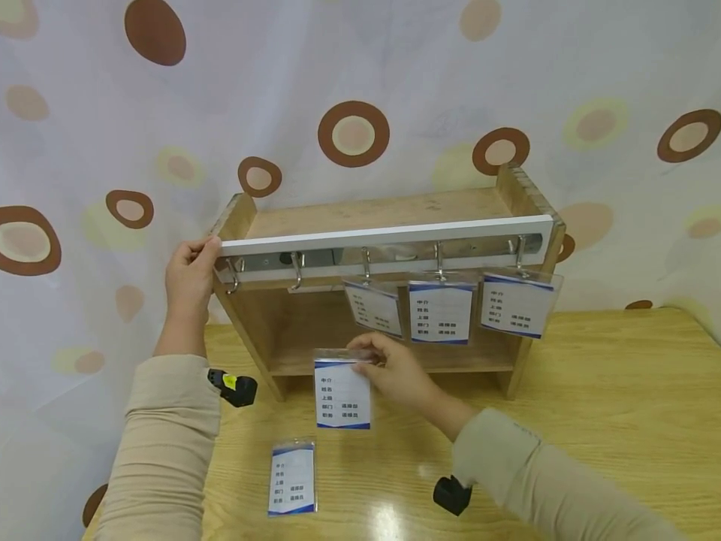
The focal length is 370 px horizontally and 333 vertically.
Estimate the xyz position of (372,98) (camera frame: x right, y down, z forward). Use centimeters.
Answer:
(1.5, -25.5, 50.0)

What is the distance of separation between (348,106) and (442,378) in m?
0.506

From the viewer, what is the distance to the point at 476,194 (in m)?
0.547

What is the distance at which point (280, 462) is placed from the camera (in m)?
0.569

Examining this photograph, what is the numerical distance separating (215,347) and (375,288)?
0.523m

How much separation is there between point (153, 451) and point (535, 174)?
585 millimetres

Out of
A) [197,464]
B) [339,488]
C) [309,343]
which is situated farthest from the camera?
[309,343]

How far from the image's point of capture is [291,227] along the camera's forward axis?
1.752 feet

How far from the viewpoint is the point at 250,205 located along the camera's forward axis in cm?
56.2

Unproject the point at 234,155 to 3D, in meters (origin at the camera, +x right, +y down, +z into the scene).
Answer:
(-0.190, -0.191, 0.546)

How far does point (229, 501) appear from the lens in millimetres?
528

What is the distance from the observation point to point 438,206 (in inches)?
21.19

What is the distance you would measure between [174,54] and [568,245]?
0.639 m

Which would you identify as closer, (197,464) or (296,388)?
(197,464)

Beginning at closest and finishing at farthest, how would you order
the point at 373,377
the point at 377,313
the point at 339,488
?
the point at 373,377
the point at 377,313
the point at 339,488

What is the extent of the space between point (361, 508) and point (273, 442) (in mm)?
177

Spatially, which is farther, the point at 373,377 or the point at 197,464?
the point at 373,377

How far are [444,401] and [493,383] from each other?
0.317 meters

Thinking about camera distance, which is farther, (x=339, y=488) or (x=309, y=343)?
(x=309, y=343)

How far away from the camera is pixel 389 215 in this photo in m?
0.529

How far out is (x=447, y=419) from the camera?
366mm

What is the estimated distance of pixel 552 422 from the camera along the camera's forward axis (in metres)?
0.580

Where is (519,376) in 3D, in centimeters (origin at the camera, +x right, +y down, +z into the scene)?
(23.1, 17.2, 56.5)
